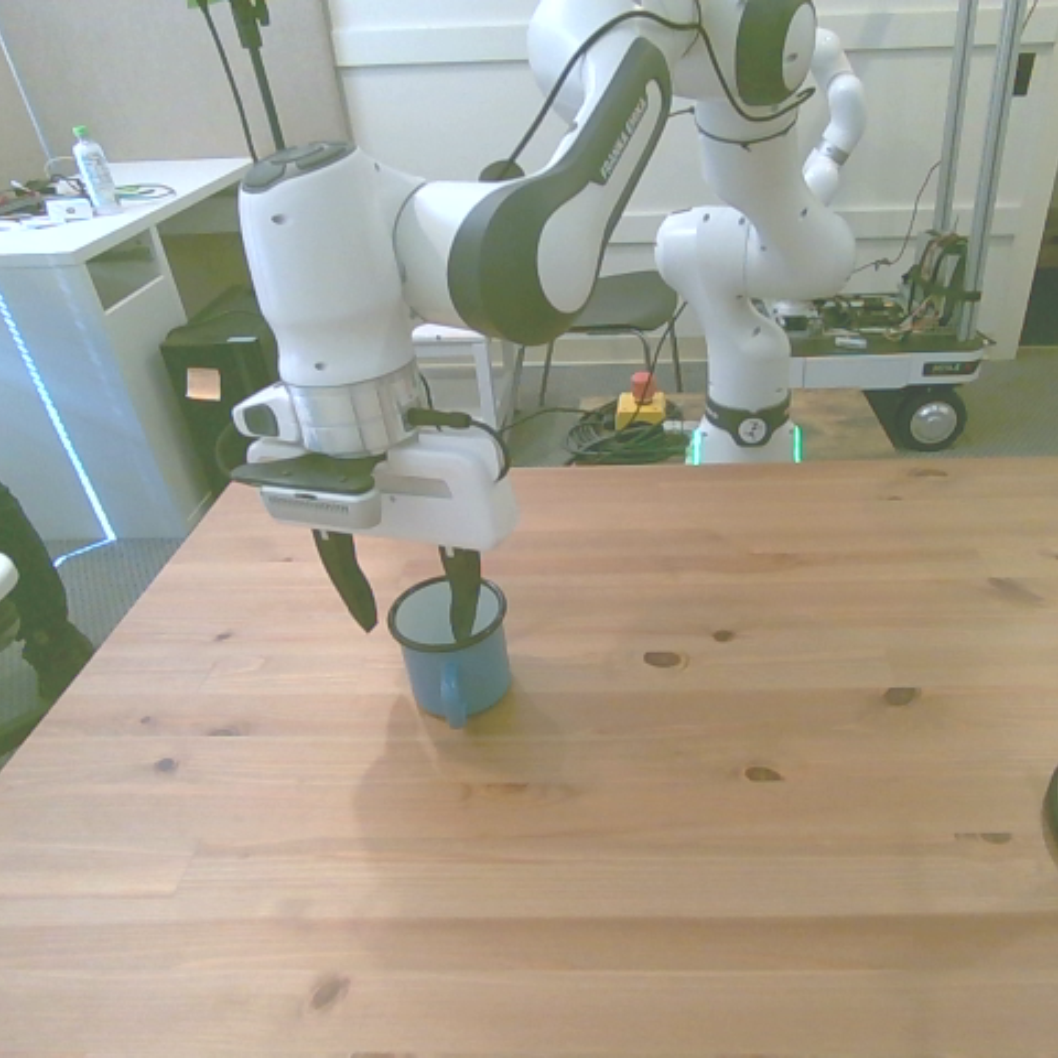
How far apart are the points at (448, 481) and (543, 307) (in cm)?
13.0
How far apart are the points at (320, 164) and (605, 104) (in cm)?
19.4
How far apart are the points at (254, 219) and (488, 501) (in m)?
0.214
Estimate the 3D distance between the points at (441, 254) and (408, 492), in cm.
15.8
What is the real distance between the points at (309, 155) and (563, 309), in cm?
16.8
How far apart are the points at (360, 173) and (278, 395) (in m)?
0.153
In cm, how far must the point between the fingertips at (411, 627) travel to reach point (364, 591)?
4.7
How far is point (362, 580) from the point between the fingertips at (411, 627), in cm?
5.3
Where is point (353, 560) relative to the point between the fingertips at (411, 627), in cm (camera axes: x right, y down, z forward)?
-4.1, -5.3, -1.5
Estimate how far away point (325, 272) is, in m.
0.501
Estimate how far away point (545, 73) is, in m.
0.647
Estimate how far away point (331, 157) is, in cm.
49.2
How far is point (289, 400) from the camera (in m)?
0.554
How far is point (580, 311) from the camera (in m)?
0.558
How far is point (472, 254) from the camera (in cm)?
51.7
